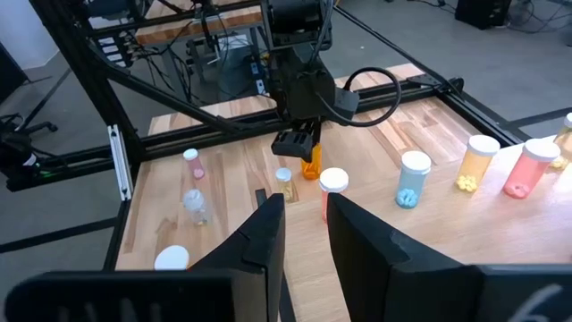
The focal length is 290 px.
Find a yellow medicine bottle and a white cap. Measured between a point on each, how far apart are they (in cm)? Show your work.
Yellow medicine bottle: pixel (483, 147), depth ~ 28.0 cm
White cap: pixel (334, 178), depth ~ 27.3 cm
Offset across the image ~ 15.0 cm
Depth offset = 28.0 - 27.3 = 0.7 cm
Straight-line distance = sqrt(offset across the image**2 + depth offset**2) = sqrt(15.0**2 + 0.7**2) = 15.0 cm
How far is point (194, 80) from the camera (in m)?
2.431
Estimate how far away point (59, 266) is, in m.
1.506
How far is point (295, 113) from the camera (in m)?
0.355
